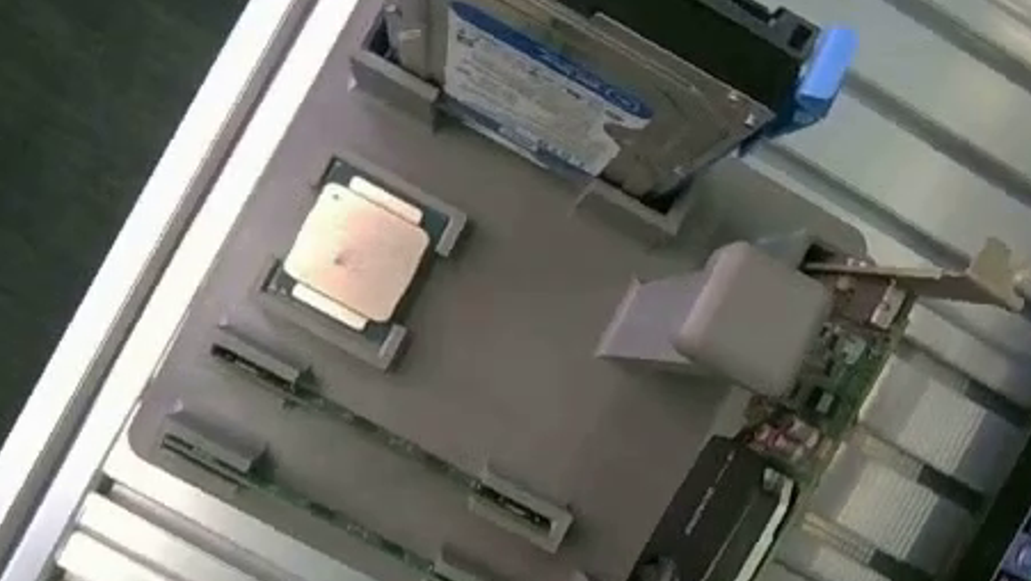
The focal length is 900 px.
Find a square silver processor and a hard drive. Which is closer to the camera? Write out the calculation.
Square silver processor: pixel (360, 250), depth ≈ 32.3 cm
Hard drive: pixel (572, 40), depth ≈ 20.9 cm
Compare the depths: 20.9 < 32.3
Closer to the camera: hard drive
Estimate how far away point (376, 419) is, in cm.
33.9
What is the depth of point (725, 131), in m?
0.214
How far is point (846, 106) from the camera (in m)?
0.357
